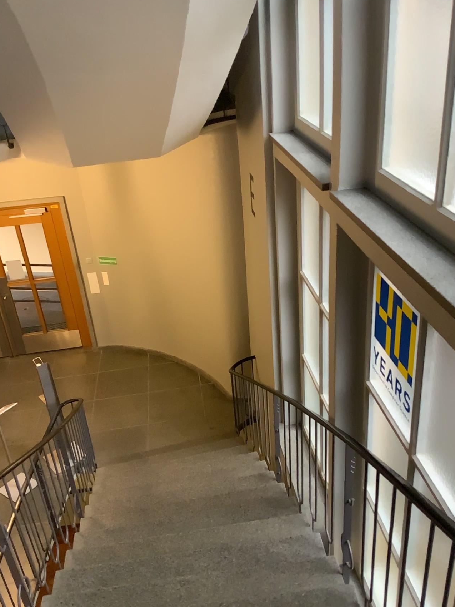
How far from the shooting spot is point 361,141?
282 cm

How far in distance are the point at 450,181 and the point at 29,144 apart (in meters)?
3.42

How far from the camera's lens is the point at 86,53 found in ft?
9.51

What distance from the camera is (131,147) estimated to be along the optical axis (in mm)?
4655

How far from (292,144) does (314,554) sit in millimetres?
2801

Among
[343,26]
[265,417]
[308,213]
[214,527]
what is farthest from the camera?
[265,417]

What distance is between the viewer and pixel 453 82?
6.56 ft

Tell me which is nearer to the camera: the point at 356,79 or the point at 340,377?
the point at 356,79

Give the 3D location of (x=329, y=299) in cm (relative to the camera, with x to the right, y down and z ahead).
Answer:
(68, -2, 375)

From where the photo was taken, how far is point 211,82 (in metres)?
3.79

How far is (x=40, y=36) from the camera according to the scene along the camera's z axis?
8.85 ft

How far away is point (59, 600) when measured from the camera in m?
3.03

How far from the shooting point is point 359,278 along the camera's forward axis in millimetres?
3150

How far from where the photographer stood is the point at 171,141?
4.81 metres

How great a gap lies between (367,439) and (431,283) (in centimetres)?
171

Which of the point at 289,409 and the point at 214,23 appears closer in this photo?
the point at 214,23

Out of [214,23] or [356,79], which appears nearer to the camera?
[356,79]

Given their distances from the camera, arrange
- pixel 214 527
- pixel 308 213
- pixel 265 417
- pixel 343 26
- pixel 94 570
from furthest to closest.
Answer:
pixel 265 417, pixel 308 213, pixel 214 527, pixel 94 570, pixel 343 26

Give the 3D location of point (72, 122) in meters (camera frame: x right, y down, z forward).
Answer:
(-1.04, -1.22, 3.84)

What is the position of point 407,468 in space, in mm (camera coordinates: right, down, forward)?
(897, 821, 2801)

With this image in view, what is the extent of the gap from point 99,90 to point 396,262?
218cm

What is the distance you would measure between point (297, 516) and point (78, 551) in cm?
148

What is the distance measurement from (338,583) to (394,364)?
115 cm
